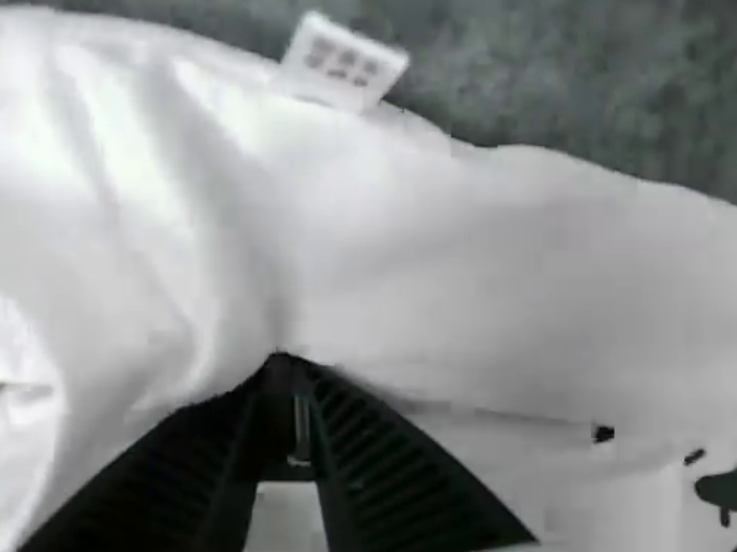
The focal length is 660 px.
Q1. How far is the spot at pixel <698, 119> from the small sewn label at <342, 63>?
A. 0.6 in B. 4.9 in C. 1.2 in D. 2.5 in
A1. D. 2.5 in

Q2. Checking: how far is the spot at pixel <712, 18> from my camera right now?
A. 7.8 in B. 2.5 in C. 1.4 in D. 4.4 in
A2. D. 4.4 in

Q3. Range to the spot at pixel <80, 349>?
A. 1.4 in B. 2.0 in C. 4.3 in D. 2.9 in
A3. C. 4.3 in

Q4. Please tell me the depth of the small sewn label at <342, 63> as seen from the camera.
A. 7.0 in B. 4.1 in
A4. B. 4.1 in

